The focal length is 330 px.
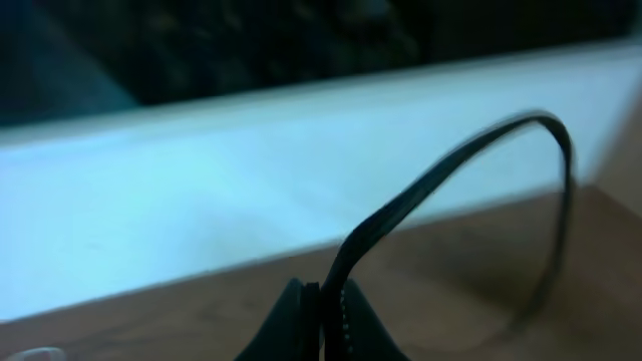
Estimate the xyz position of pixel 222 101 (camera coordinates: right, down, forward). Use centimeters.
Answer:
(-17.0, -13.3, 54.8)

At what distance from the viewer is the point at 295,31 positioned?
552mm

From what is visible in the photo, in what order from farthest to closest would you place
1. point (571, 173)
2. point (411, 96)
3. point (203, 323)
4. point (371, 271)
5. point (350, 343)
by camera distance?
1. point (571, 173)
2. point (371, 271)
3. point (203, 323)
4. point (411, 96)
5. point (350, 343)

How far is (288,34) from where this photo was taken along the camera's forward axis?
1.803 ft

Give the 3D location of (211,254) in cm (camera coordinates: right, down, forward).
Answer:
(-24.1, 15.8, 69.9)

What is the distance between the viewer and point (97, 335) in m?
0.637

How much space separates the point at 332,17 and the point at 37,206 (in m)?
0.589

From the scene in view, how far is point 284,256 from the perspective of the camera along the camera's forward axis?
0.762 metres

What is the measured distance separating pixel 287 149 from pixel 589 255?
2.454 ft

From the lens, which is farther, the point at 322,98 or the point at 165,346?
the point at 165,346

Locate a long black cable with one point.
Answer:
(452, 159)

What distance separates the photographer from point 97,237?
0.599 m

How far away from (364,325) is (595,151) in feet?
3.514

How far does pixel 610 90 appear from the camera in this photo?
2.414ft

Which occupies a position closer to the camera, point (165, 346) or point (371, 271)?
point (165, 346)

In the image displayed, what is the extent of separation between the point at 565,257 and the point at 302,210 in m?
0.626

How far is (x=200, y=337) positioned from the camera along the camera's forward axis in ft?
2.067

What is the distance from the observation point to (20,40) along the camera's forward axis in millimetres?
446
